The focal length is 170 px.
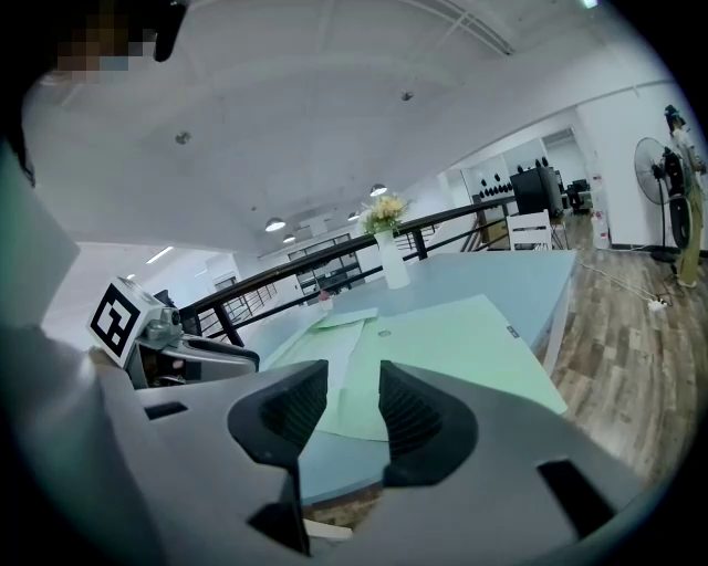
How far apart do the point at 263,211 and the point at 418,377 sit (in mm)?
5494

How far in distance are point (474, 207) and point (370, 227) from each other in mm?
1265

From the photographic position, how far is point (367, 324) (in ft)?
1.466

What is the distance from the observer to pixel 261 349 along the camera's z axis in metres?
0.506

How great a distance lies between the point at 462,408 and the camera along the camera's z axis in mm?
45

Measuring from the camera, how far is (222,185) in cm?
262.1

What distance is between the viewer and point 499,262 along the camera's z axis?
1.719 feet

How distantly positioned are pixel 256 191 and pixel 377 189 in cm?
326.1

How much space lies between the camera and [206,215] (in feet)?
9.302

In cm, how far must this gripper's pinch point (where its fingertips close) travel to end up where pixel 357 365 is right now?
22.5

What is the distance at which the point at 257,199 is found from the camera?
376.6 cm

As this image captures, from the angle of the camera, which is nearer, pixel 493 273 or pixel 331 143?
pixel 493 273

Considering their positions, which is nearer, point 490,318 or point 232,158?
point 490,318

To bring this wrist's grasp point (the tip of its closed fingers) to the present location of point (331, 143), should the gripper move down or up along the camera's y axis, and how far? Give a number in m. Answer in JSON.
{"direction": "up", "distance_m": 3.010}

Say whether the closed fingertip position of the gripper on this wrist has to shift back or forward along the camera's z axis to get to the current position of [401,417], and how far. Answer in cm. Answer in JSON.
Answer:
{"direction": "back", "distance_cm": 3.4}

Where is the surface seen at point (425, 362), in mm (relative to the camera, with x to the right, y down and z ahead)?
(119, 140, 253)

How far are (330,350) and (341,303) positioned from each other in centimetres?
36.0

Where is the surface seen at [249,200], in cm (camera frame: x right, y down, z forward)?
(-268.2, -201.3, 362.5)

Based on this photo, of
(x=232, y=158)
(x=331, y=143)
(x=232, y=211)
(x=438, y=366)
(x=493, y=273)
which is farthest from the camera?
(x=232, y=211)

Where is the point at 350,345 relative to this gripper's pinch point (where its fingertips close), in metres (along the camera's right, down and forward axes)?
(-0.003, 0.100, 0.264)

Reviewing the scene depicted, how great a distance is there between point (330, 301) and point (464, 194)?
5.561 metres

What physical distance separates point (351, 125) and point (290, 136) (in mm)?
1233

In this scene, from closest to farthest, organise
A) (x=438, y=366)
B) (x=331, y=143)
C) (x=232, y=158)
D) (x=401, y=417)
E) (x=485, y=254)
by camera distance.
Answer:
(x=401, y=417)
(x=438, y=366)
(x=485, y=254)
(x=232, y=158)
(x=331, y=143)

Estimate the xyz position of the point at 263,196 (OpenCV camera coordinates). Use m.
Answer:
(-2.382, -2.188, 3.812)

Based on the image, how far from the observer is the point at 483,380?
17.1 cm

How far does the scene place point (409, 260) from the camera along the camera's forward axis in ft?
3.727
